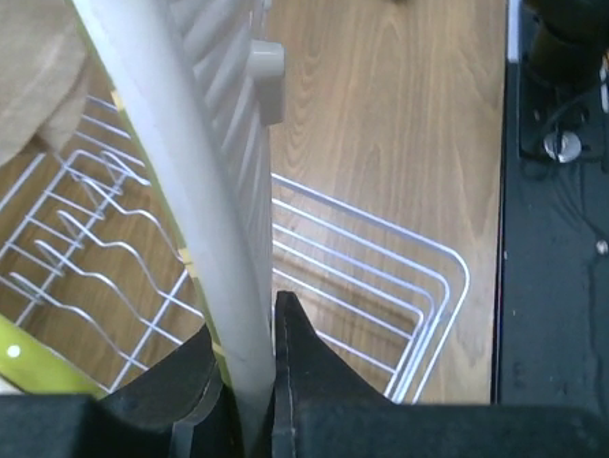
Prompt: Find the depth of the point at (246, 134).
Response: 0.086 m

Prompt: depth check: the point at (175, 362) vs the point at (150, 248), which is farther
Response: The point at (150, 248)

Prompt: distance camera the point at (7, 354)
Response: 0.281 m

